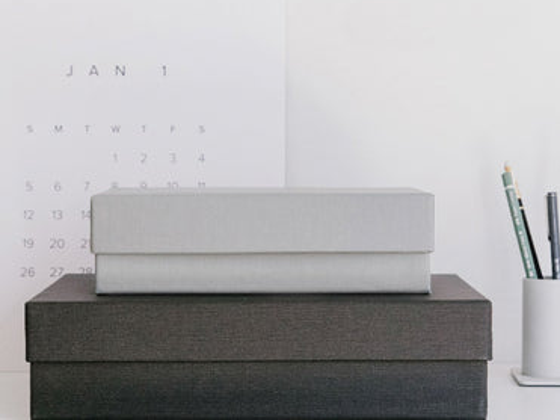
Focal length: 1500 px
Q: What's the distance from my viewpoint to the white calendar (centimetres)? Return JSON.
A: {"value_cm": 135}
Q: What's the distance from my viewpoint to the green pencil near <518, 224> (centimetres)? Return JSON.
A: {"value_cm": 128}
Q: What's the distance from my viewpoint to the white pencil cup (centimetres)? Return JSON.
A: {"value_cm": 126}
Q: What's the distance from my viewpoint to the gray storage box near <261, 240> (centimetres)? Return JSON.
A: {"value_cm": 112}
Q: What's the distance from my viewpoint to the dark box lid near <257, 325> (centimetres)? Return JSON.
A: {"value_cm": 110}
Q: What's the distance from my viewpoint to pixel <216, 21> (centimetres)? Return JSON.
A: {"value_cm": 136}
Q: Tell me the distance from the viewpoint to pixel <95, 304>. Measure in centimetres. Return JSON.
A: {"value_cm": 110}
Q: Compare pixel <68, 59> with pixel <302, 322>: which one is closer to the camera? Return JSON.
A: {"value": "pixel <302, 322>"}
